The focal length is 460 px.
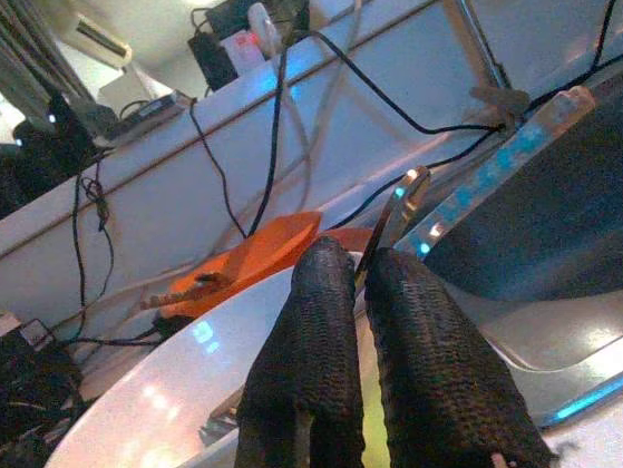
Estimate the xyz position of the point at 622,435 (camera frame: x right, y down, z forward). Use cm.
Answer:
(10.3, 6.7, 14.6)

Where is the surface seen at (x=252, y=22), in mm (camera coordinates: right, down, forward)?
(-75, -266, 565)

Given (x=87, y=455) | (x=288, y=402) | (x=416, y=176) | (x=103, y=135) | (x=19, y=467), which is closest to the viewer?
(x=288, y=402)

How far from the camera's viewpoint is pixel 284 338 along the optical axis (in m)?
0.07

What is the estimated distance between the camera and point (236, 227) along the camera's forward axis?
0.58 metres

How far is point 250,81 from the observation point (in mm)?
549

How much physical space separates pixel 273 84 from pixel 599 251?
43.5cm

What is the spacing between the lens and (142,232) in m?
0.58

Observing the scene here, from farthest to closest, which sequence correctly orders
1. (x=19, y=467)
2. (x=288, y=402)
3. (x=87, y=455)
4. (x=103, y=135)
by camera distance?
(x=103, y=135) > (x=19, y=467) > (x=87, y=455) > (x=288, y=402)

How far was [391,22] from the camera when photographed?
551mm

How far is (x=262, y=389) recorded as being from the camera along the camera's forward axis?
0.06 metres

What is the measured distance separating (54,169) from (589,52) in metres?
0.74

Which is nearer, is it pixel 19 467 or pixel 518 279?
pixel 19 467

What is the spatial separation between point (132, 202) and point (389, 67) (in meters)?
0.37

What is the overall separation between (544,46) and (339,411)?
0.67 metres

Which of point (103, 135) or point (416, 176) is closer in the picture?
point (416, 176)

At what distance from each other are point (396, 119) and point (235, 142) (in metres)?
0.21

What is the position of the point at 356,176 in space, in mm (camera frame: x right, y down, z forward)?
(60, -76, 604)

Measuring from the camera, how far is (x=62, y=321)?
0.60m

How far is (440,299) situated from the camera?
73 millimetres

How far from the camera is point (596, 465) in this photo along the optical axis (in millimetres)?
142

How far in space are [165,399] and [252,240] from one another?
0.967ft

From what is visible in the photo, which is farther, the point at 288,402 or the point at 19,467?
the point at 19,467
